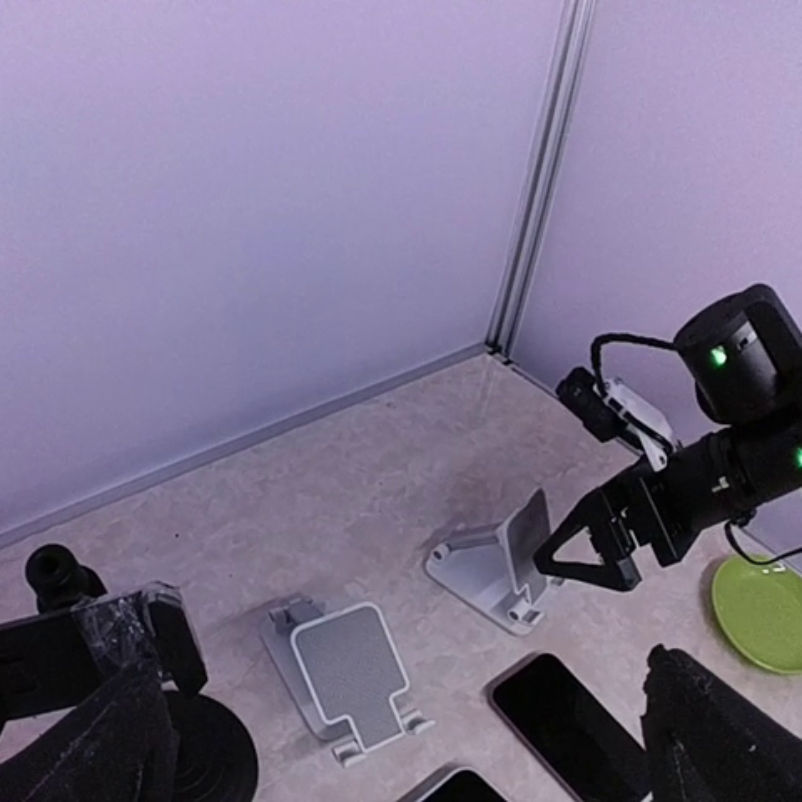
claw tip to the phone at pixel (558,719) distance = 37.8 cm
